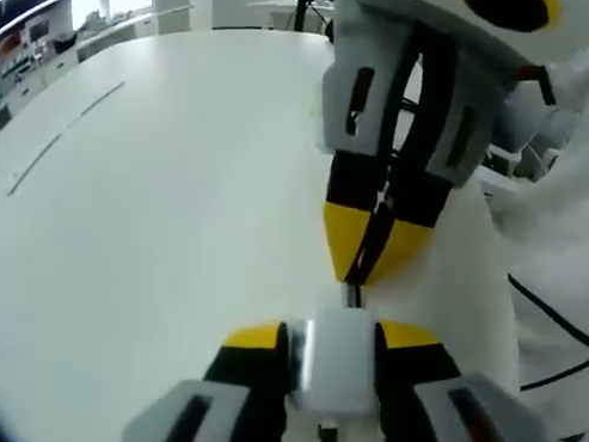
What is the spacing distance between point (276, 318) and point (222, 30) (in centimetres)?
79.8

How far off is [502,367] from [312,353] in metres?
0.134

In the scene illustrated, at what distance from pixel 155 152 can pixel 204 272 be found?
0.463 feet

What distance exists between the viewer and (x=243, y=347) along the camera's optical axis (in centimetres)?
8.4

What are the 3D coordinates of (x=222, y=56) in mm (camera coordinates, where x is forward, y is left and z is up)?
(392, 147, 306)

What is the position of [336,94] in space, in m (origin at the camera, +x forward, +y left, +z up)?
(0.082, -0.014, 0.045)

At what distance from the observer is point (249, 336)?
0.303ft

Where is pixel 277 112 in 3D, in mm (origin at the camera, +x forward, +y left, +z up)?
(256, 20, 117)

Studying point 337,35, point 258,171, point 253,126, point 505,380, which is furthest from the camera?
point 253,126

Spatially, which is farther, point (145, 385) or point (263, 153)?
point (263, 153)

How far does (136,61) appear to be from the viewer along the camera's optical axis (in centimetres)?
42.0

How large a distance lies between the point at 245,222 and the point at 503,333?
197 millimetres

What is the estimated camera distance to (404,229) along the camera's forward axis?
102 millimetres

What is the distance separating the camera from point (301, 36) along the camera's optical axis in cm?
52.6

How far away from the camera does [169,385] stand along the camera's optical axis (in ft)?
0.331

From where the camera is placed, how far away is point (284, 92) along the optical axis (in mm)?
290

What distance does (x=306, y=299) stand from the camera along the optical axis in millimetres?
137

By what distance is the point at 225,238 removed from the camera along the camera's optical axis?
0.159m

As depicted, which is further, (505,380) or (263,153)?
(263,153)

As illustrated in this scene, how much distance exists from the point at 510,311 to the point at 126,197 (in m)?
0.313

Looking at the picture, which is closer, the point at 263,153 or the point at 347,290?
the point at 347,290

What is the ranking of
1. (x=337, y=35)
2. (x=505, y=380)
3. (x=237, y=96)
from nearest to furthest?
1. (x=337, y=35)
2. (x=505, y=380)
3. (x=237, y=96)

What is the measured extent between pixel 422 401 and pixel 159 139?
0.912 ft
